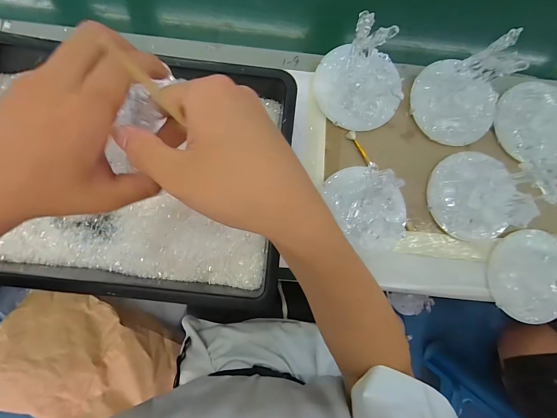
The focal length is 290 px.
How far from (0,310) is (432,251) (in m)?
0.97

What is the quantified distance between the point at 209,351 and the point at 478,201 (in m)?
0.47

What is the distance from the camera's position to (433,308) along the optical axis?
3.484 ft

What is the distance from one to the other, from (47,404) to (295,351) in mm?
731

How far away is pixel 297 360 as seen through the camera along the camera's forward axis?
43.8 cm

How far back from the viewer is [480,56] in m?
0.39

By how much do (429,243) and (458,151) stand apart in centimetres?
14.6

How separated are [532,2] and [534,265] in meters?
0.81

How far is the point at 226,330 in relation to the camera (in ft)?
1.62

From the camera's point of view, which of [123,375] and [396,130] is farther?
[123,375]

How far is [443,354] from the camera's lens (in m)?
1.06

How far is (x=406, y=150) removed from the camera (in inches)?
16.99

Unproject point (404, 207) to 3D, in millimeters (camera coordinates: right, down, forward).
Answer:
(180, -2, 414)

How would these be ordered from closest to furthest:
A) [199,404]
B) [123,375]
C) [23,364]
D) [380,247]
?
[199,404]
[380,247]
[23,364]
[123,375]

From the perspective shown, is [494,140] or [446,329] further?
[446,329]

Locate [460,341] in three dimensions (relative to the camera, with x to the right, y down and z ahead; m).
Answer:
(0.641, 0.466, 1.018)

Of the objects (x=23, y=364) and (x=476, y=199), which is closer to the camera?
(x=476, y=199)

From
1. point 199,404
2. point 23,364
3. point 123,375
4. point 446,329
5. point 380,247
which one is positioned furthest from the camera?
point 446,329

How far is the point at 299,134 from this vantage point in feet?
1.41

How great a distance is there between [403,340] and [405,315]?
961 millimetres

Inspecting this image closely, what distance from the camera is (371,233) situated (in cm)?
39.3

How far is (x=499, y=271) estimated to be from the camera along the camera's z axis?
1.338 ft

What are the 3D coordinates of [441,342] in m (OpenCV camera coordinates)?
(0.598, 0.488, 1.060)
